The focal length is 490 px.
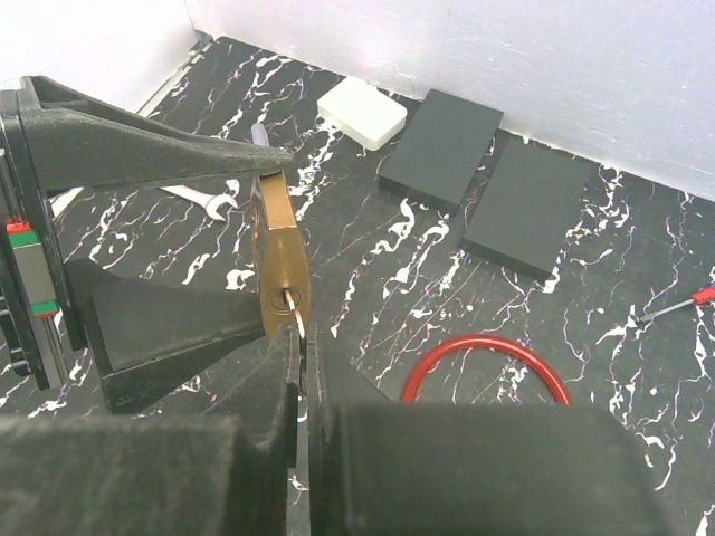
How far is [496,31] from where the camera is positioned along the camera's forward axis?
0.56 m

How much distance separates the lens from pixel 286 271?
15.1 centimetres

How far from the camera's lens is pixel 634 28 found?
0.50m

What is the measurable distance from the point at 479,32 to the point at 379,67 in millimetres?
148

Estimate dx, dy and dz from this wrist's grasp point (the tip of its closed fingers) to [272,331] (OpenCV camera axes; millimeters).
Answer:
(-7, 2, 14)

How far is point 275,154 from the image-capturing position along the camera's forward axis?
0.17 m

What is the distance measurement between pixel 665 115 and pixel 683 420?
1.039 ft

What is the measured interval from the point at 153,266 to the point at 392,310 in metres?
0.28

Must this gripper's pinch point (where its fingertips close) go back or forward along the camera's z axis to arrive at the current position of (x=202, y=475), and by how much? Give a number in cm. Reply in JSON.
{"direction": "back", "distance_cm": 11.7}

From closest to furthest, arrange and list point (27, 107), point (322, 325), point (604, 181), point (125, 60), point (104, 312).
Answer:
1. point (27, 107)
2. point (104, 312)
3. point (322, 325)
4. point (604, 181)
5. point (125, 60)

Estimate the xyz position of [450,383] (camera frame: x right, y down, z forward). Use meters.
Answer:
(0.093, 0.116, 0.496)

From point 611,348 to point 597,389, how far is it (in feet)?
0.16

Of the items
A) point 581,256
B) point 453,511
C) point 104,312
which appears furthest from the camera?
point 581,256

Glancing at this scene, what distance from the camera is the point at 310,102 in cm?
67.2

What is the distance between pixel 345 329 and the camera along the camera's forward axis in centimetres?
52.0

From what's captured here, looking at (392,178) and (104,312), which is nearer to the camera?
(104,312)

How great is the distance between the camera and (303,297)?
158 mm

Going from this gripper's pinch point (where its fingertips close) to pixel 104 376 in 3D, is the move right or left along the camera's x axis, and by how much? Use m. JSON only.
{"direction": "left", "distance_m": 0.066}

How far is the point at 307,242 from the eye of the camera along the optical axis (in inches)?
22.40

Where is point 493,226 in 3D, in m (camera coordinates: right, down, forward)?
(0.149, -0.046, 0.554)

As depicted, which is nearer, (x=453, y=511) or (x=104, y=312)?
(x=453, y=511)

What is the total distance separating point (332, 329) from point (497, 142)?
12.98 inches

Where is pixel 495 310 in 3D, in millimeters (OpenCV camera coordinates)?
(146, 46, 533)

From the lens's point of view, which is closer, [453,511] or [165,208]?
[453,511]

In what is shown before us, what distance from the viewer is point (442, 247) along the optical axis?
1.864 ft

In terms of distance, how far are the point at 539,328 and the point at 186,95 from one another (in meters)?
0.56

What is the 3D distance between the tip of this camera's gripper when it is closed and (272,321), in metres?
0.01
